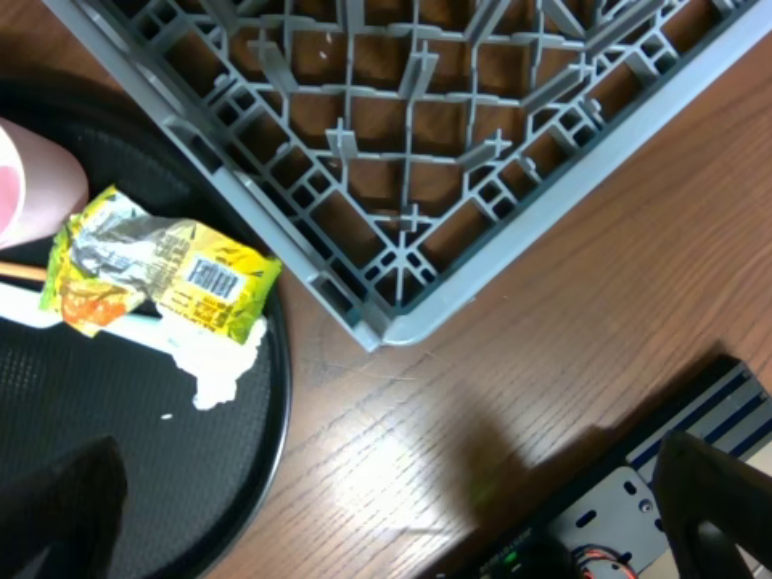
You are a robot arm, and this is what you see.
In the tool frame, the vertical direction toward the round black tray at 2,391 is down.
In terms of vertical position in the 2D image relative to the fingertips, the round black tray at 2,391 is further up.
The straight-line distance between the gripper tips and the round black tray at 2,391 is 0.352 metres.
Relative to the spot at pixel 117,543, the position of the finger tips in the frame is higher.
